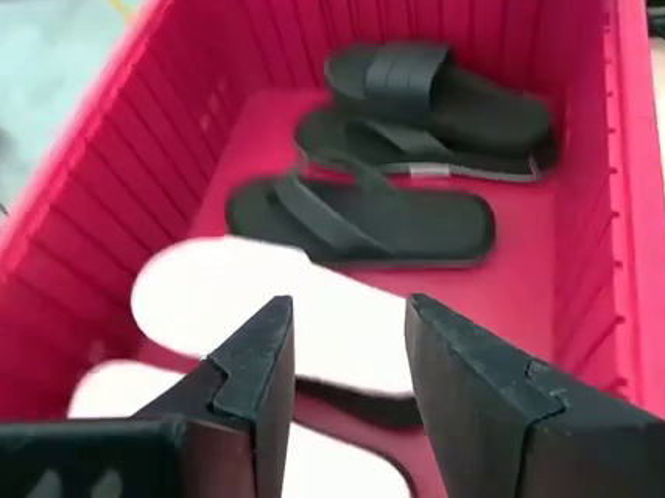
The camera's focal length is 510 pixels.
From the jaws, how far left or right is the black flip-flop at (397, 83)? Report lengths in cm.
8.4 centimeters right
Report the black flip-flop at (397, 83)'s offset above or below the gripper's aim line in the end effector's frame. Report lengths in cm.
1.4 centimeters up
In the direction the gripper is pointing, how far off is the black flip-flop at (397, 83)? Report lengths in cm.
approx. 42.9 centimeters
